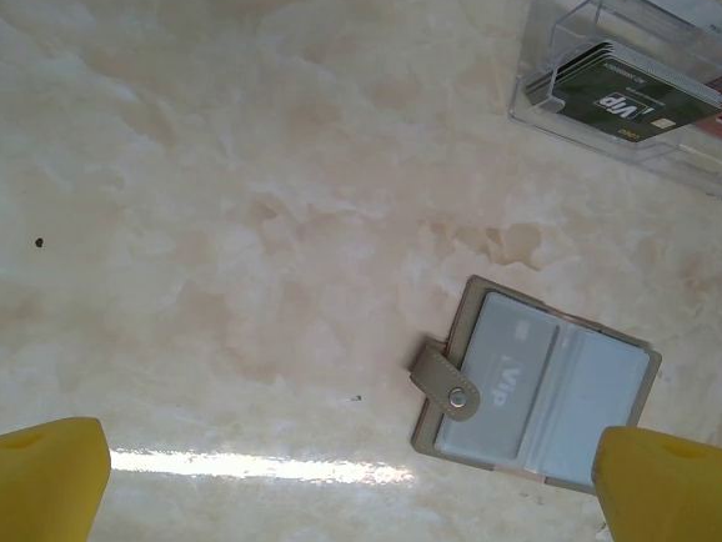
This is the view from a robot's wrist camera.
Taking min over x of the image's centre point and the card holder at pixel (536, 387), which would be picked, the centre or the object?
the centre
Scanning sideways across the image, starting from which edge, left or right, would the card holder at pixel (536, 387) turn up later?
left
